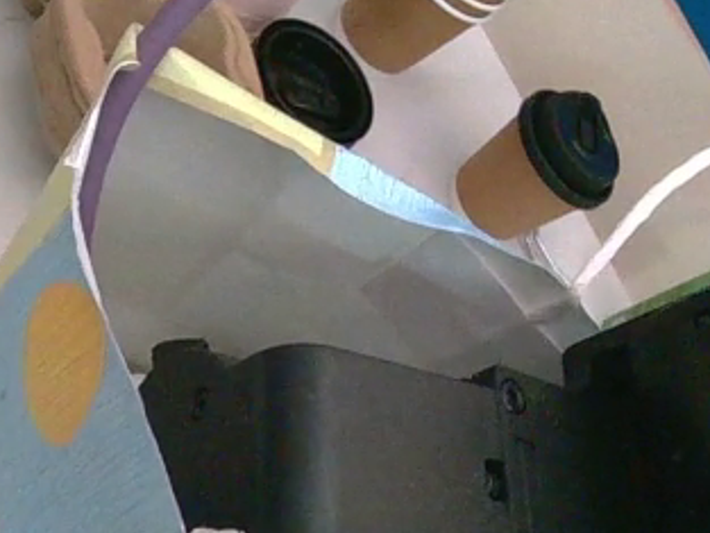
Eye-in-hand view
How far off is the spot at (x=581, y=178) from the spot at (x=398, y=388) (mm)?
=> 475 mm
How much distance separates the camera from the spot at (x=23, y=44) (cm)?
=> 49 cm
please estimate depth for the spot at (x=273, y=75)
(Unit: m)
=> 0.56 m
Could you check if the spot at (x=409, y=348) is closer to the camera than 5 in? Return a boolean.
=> false
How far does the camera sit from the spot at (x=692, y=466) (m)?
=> 0.17 m
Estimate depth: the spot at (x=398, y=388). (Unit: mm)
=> 157 mm
